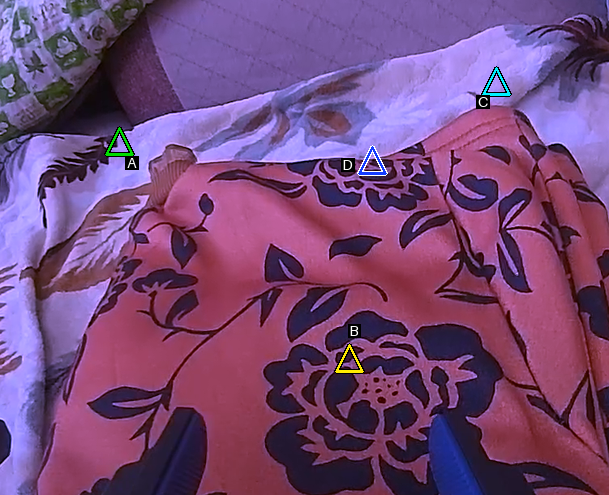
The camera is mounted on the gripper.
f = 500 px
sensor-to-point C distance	11.8 inches.
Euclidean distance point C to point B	9.1 inches.
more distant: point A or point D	Point A.
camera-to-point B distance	6.5 inches.
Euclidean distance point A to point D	12.6 inches.
